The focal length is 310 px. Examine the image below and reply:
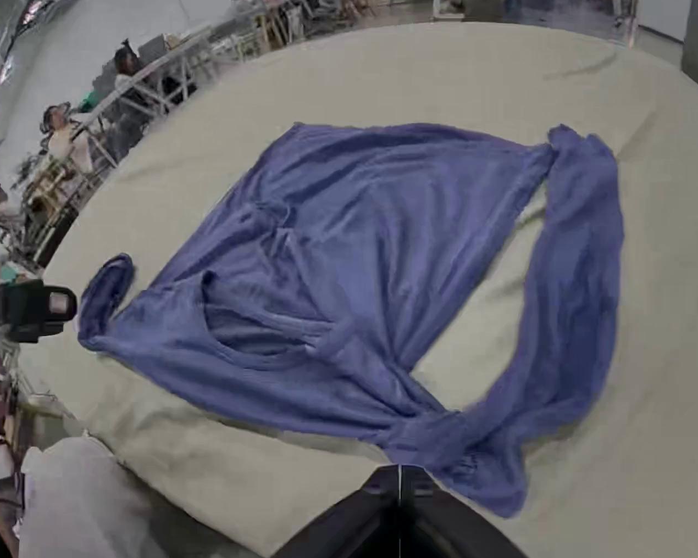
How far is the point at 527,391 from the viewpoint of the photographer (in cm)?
17.9

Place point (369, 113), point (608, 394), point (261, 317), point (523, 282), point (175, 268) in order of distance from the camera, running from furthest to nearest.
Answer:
point (369, 113), point (175, 268), point (261, 317), point (523, 282), point (608, 394)

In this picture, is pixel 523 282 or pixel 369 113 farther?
pixel 369 113

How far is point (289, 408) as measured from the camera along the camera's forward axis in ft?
0.760

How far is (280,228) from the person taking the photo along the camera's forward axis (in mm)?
356

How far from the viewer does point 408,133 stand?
0.388 metres

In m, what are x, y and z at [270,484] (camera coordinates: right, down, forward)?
(-0.067, 0.155, 0.203)

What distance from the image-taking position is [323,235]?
33.1 centimetres

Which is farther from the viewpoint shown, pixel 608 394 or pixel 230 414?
pixel 230 414

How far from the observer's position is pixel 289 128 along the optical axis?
512 millimetres

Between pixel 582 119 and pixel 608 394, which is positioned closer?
pixel 608 394

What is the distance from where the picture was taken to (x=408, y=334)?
0.770 feet

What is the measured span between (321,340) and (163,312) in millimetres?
217

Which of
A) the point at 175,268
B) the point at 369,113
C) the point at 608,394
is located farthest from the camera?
the point at 369,113

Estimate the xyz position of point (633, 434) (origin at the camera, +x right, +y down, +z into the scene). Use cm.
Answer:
(19.7, 10.2, 13.5)

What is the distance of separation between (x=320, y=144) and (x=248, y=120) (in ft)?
1.059

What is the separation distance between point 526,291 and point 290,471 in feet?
0.775

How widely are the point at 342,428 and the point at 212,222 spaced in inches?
12.85

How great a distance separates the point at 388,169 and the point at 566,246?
0.217m

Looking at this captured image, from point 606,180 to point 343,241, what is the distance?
1.003ft

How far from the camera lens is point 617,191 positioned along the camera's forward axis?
253mm

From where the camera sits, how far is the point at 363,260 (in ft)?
0.950

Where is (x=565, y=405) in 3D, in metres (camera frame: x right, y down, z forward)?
(0.147, 0.083, 0.165)
